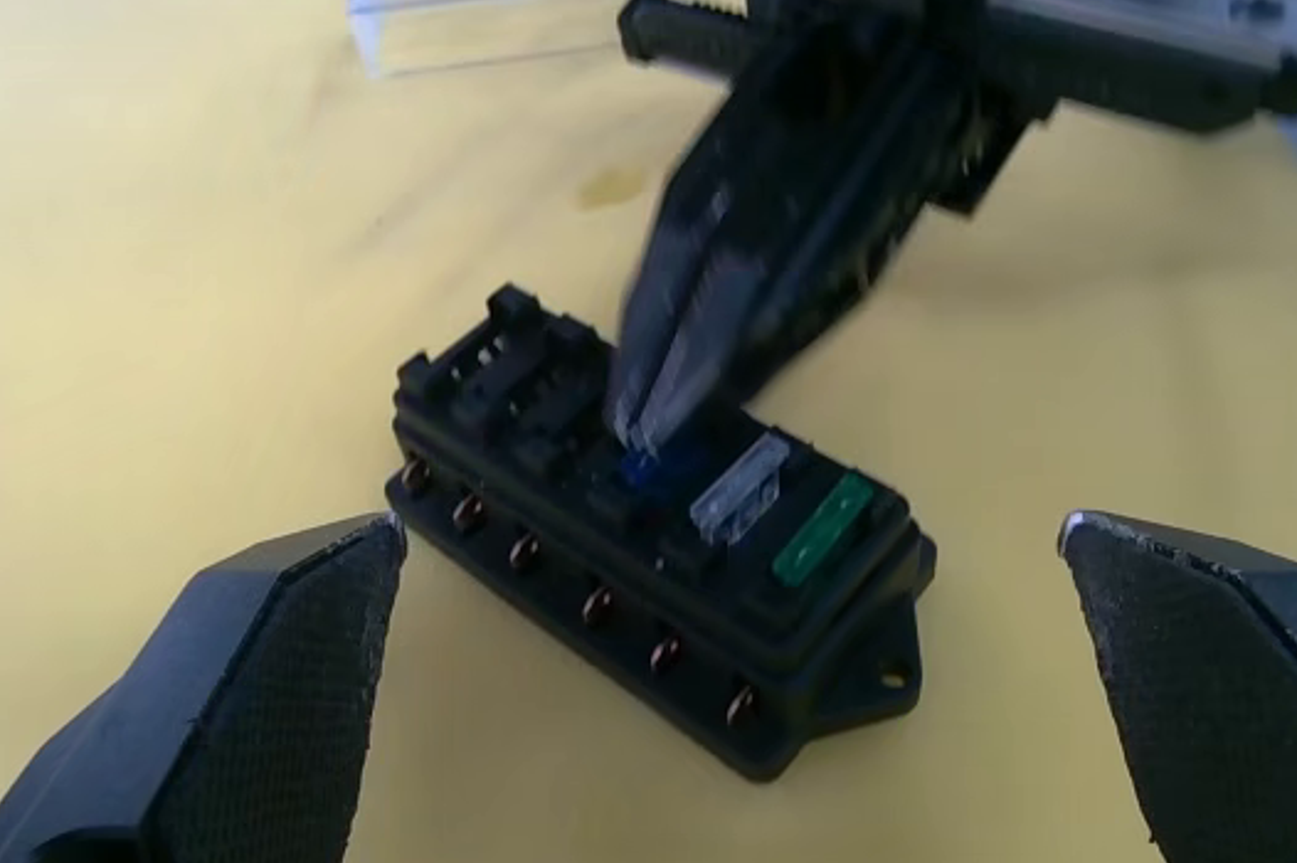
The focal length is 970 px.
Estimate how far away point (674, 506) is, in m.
0.156
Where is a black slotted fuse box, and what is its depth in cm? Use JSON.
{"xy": [736, 578], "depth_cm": 14.8}
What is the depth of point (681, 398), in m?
0.148
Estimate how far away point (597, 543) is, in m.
0.159
